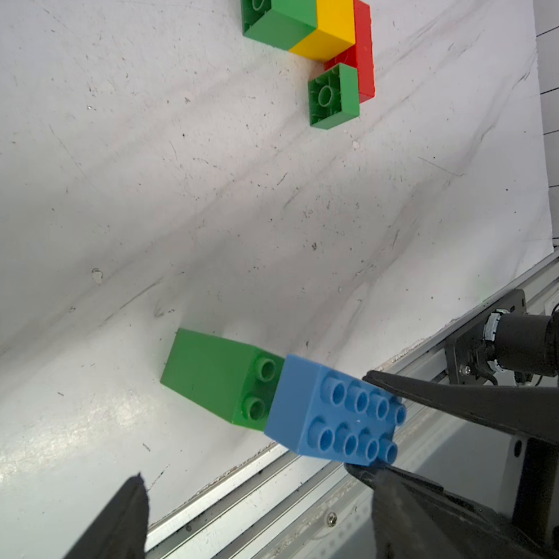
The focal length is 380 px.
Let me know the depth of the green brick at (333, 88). It's 10.7 in away.
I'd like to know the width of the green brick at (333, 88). That'd be about 1.5 in.
